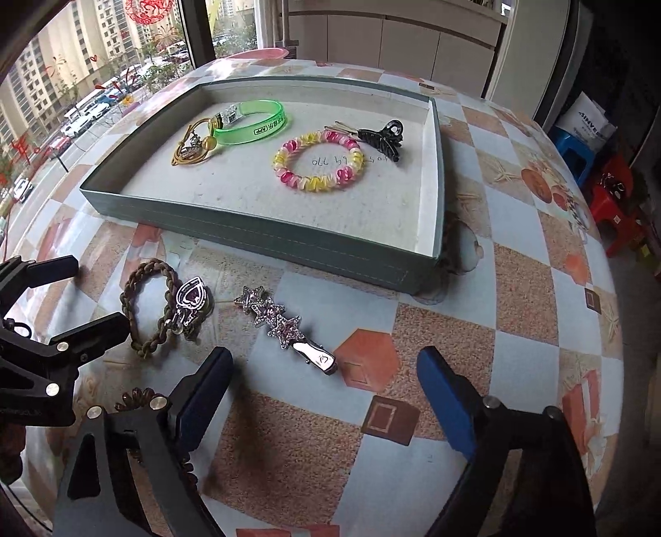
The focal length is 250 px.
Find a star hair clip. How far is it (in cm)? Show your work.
Pixel: (267, 312)
Edge pixels: (279, 341), (300, 316)
Size in the image = √((300 − 279)² + (341 − 316)²) = 33 px
Physical size ≈ 1.5 cm
Depth = focal length × physical size ÷ size in the image = 250 × 1.5 ÷ 33 = 11.4 cm
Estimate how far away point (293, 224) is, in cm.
10.9
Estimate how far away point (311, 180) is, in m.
0.158
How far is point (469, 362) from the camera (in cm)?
11.6
